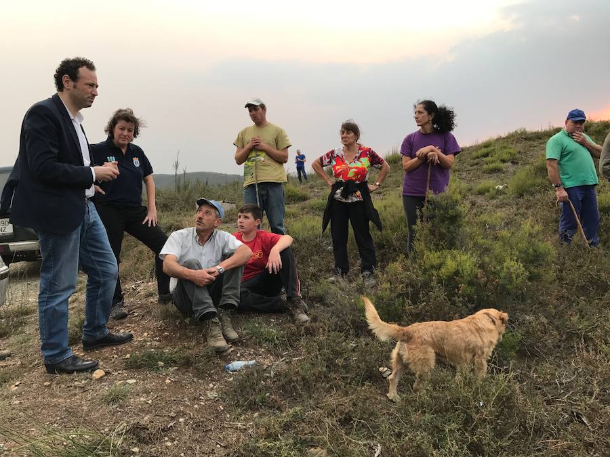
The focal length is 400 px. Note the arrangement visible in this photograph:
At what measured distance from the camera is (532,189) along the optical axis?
7.66m

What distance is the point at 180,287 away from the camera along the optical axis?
358 centimetres

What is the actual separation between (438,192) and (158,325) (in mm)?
3250

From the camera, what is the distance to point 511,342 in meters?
3.02

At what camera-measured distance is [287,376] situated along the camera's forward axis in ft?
9.55

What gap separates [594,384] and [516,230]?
2.74 meters

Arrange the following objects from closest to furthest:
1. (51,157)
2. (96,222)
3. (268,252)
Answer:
(51,157) < (96,222) < (268,252)

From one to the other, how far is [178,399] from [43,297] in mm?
1253

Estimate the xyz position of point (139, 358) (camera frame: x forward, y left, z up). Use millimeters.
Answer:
(3178, 1312, -1034)

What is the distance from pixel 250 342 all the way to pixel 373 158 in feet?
8.45

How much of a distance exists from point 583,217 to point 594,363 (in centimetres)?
274

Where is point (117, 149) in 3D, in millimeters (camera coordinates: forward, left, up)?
(4203, 1970, 834)

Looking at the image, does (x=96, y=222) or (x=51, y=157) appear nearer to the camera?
(x=51, y=157)

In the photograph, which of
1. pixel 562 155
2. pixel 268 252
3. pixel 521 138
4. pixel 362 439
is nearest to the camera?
pixel 362 439

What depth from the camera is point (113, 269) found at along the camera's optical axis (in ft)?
11.3

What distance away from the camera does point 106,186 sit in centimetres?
409

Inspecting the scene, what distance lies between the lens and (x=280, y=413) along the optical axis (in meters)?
2.60

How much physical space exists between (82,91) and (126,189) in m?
1.35

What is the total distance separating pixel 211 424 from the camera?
2545 millimetres

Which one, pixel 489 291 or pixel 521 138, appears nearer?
pixel 489 291

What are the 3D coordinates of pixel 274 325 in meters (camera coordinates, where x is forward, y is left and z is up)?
(3.83, 0.30, -0.93)

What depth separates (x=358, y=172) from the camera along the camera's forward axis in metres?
4.60
